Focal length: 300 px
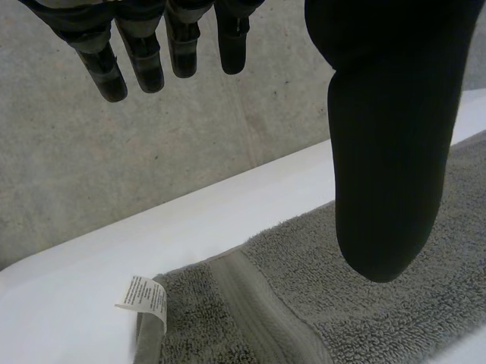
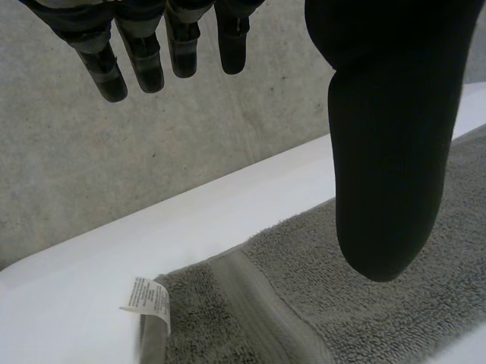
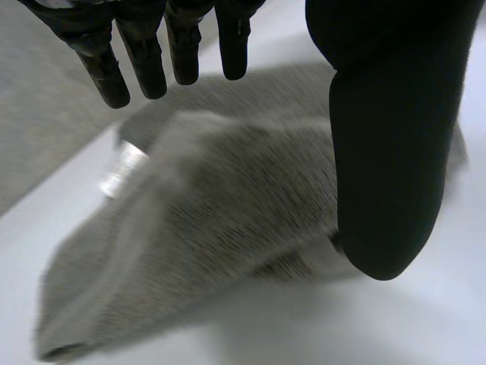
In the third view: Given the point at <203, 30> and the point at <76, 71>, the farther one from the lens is the point at <203, 30>.
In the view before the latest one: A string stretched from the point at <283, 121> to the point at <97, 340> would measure 58.6 cm.
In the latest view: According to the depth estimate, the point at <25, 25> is 49.4 cm from the camera.
